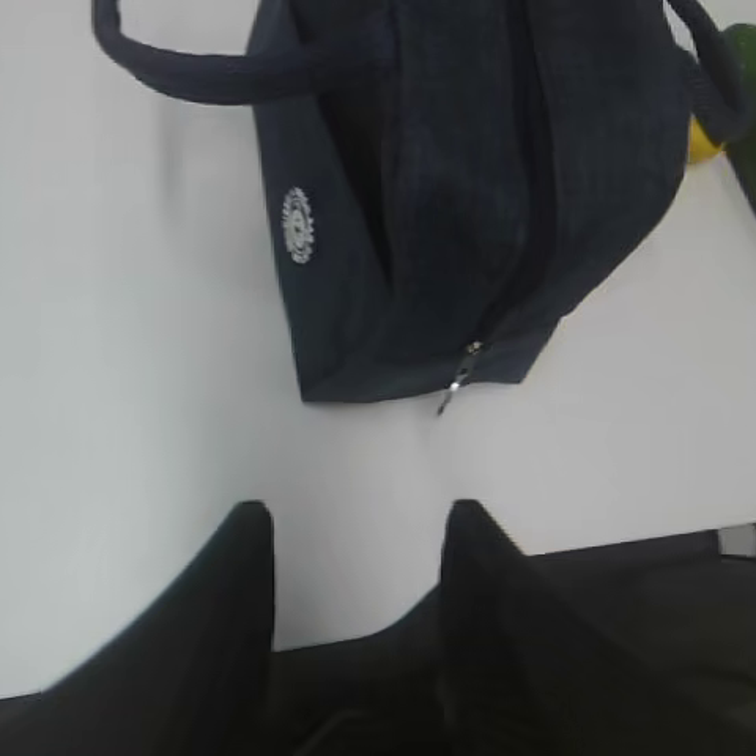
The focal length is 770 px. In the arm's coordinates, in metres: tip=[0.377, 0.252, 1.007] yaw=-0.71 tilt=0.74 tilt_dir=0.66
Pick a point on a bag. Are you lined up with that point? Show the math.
Bag: pixel (471, 156)
Where the gripper would land, going straight down: (250, 620)
Offset right in the image ≈ 0.051 m
Offset up in the image ≈ 0.135 m
Image right, in the arm's axes = (cos(yaw), sin(yaw)) = (cos(-0.71), sin(-0.71)) = (0.758, -0.652)
Image up, in the arm's axes = (-sin(yaw), cos(yaw)) = (0.652, 0.758)
Move = offset right × image right + offset up × image up = 0.051 × (0.758, -0.652) + 0.135 × (0.652, 0.758) = (0.127, 0.069) m
Target = tip + move = (0.377, 0.252) + (0.127, 0.069) = (0.504, 0.321) m
Distance to move = √(0.127² + 0.069²) = 0.145 m
Lined up (within 0.02 m)? 0.145 ≥ 0.02, so no
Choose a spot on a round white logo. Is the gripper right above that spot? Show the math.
Round white logo: pixel (296, 216)
Where the gripper would land, going straight down: (250, 620)
Offset right in the image ≈ 0.008 m
Offset up in the image ≈ 0.173 m
Image right, in the arm's axes = (cos(yaw), sin(yaw)) = (cos(-0.71), sin(-0.71)) = (0.758, -0.652)
Image up, in the arm's axes = (-sin(yaw), cos(yaw)) = (0.652, 0.758)
Move = offset right × image right + offset up × image up = 0.008 × (0.758, -0.652) + 0.173 × (0.652, 0.758) = (0.119, 0.126) m
Target = tip + move = (0.377, 0.252) + (0.119, 0.126) = (0.496, 0.378) m
Distance to move = √(0.119² + 0.126²) = 0.173 m
Lined up (within 0.02 m)? 0.173 ≥ 0.02, so no
